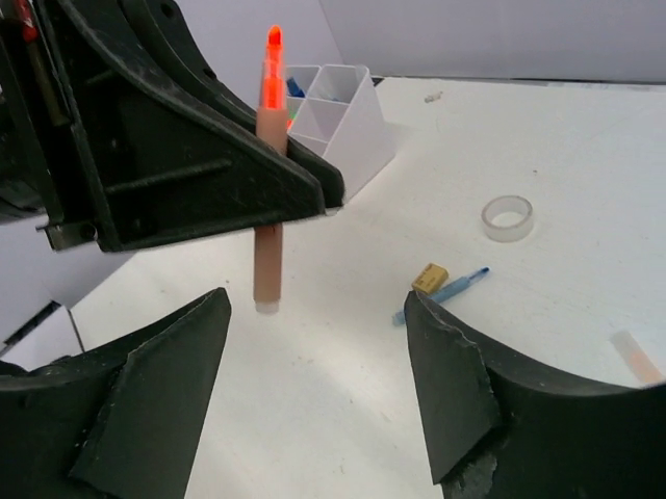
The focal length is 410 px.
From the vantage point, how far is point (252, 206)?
0.14m

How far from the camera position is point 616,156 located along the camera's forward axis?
1.415 ft

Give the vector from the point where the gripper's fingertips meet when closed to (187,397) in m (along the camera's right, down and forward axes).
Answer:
(-0.033, 0.022, -0.039)

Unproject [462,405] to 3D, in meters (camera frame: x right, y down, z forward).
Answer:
(0.028, 0.033, 0.089)

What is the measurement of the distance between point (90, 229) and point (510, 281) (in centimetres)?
34.9

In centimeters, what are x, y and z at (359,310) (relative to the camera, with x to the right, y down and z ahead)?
(2.8, 5.8, 43.3)

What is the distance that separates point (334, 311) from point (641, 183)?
0.33m

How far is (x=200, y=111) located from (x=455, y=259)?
340 millimetres

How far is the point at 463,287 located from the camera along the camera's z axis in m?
0.40

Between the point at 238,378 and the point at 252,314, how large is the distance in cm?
8.5

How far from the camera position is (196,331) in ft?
0.38

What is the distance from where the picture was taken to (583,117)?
0.49 meters

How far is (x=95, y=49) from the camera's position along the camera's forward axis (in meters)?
0.13

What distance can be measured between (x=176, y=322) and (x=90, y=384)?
0.131 ft

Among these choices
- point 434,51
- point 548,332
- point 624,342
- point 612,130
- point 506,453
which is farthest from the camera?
point 434,51

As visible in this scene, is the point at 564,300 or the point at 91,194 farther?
the point at 564,300

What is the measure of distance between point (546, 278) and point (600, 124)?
0.23 metres

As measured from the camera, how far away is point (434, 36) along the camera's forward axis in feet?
2.27

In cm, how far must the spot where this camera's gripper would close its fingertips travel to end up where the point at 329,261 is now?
35.4

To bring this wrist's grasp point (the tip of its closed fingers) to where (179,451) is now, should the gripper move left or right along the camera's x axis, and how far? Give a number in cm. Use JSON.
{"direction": "left", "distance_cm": 3.4}

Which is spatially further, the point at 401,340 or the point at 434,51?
the point at 434,51

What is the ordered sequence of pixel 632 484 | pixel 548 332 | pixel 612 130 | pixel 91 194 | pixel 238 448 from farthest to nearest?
pixel 612 130 → pixel 238 448 → pixel 548 332 → pixel 91 194 → pixel 632 484

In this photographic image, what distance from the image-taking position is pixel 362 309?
43.2 centimetres

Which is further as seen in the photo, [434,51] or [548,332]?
[434,51]

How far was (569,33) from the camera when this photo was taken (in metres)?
0.54

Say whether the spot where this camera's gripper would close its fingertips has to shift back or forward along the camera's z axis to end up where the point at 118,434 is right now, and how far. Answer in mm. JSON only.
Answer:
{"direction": "back", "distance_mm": 74}

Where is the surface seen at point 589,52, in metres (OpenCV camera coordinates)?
(0.344, -0.273, 0.541)
